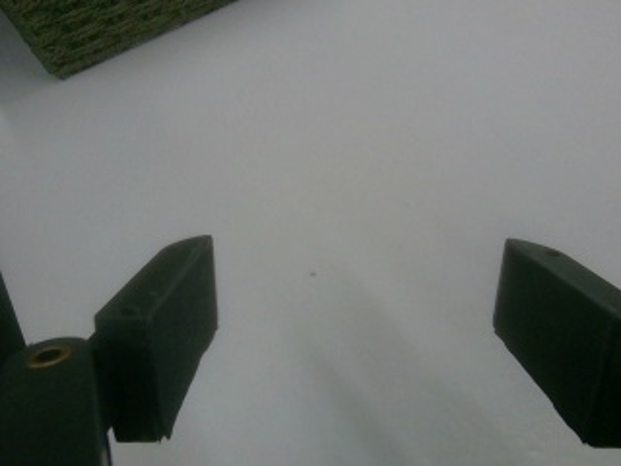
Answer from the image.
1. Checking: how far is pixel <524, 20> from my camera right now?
13 in.
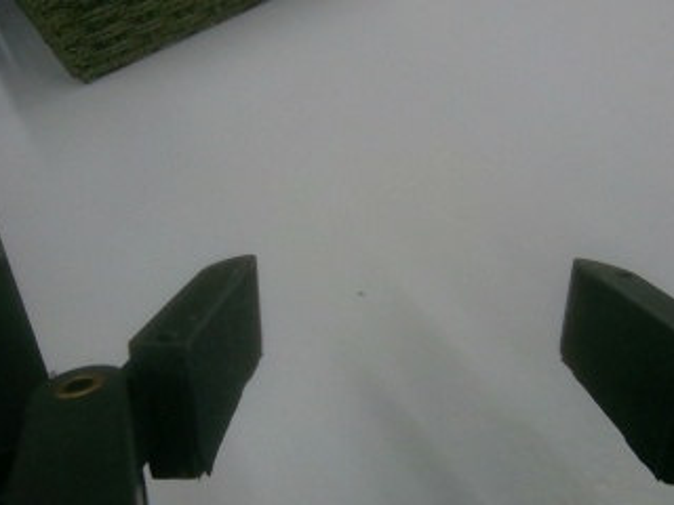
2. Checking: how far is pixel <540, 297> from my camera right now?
8 in.
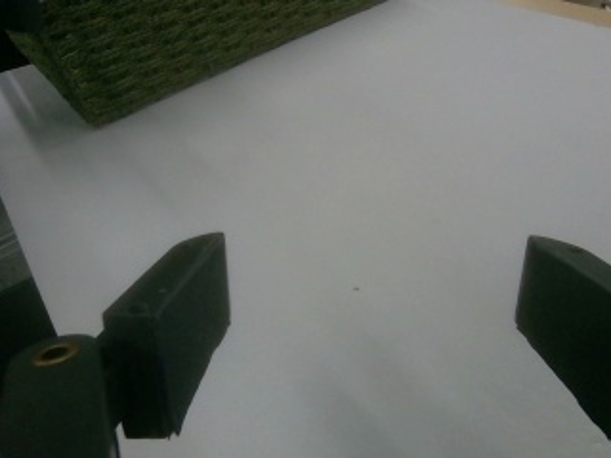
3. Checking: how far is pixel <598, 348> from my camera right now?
3 in.
